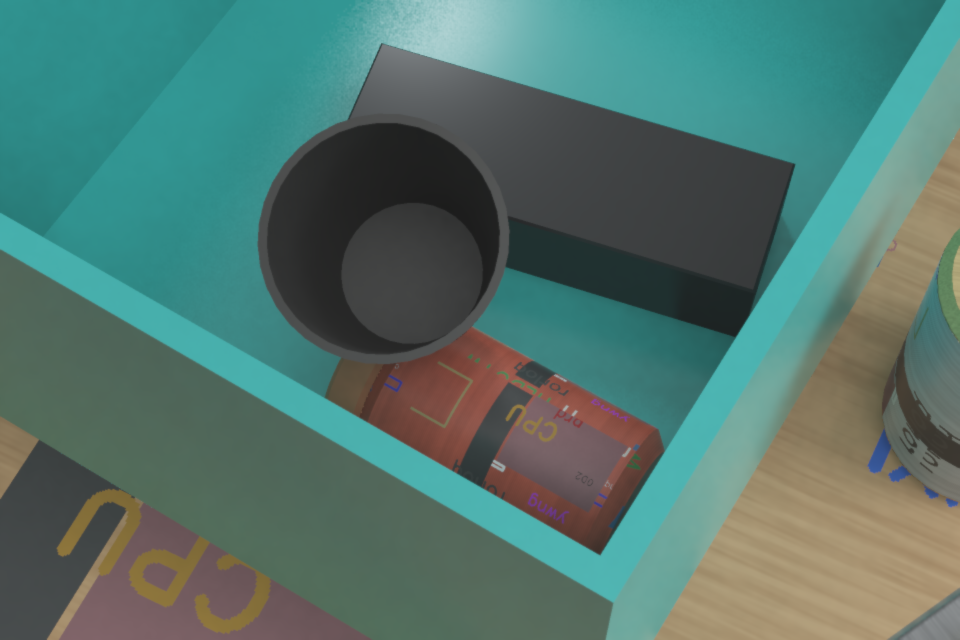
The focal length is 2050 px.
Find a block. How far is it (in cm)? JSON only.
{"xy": [603, 190], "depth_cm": 78.7}
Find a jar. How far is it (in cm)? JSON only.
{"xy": [510, 431], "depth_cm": 71.6}
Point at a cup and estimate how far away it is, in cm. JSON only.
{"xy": [383, 238], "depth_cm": 73.1}
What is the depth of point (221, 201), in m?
0.828
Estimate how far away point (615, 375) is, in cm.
79.5
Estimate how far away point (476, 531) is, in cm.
59.2
